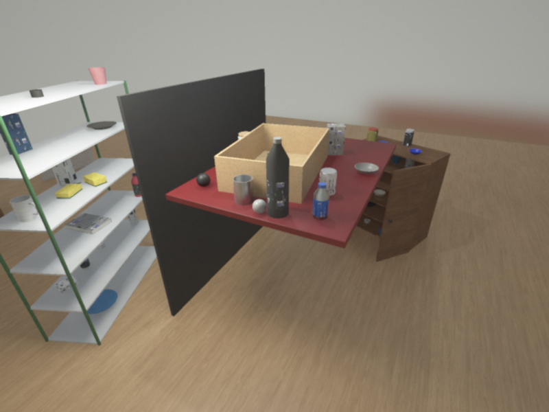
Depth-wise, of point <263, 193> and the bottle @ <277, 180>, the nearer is the bottle @ <277, 180>.
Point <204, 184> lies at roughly 1.44 meters from the camera.
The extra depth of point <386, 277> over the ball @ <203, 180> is 0.73 meters.
